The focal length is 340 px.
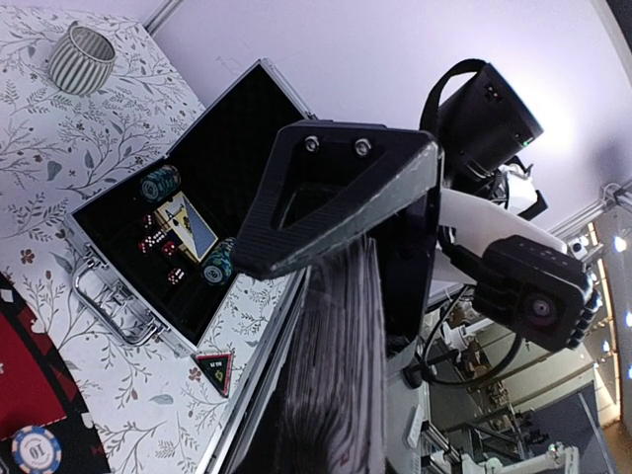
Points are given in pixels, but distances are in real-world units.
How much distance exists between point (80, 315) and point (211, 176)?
0.878ft

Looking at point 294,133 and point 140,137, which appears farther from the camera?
point 140,137

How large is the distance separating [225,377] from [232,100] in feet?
1.147

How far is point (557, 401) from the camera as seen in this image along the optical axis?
102.34 inches

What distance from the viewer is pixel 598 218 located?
0.649m

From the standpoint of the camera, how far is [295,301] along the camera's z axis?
617 millimetres

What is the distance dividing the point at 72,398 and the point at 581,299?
357 mm

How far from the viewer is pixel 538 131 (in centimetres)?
16.1

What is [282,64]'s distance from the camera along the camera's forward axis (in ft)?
2.271

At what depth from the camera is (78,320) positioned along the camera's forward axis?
0.267 meters

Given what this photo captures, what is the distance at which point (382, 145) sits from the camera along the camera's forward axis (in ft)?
0.367

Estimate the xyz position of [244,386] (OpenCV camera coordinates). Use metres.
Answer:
(-0.091, 0.202, 0.404)

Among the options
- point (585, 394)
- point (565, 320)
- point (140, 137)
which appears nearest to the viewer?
point (565, 320)

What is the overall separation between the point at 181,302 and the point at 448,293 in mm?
689

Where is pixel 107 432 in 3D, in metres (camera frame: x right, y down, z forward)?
(-0.188, 0.182, 0.230)

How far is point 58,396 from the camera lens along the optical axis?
21.0 centimetres

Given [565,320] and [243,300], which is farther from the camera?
[243,300]

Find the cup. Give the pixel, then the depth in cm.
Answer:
[82, 58], 33.3 cm
